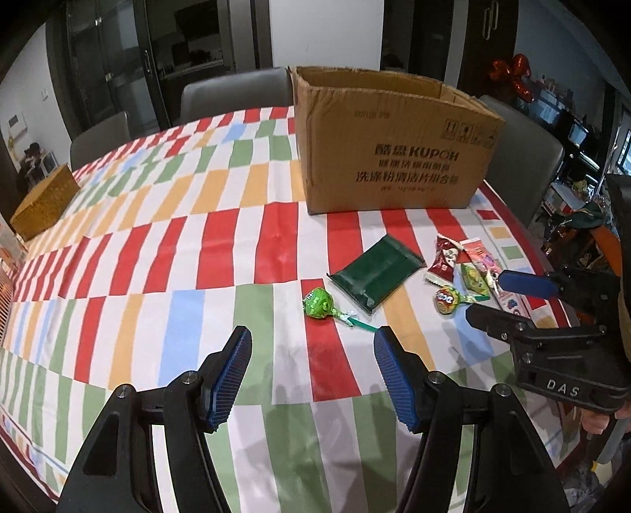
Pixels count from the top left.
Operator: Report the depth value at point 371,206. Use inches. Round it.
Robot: 11 in
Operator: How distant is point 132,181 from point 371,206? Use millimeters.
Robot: 444 mm
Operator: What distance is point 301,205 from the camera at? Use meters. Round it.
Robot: 0.29 m
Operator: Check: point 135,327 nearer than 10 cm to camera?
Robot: Nope
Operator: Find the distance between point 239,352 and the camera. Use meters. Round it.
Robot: 0.10 m
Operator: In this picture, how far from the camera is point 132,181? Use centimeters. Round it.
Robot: 36 cm
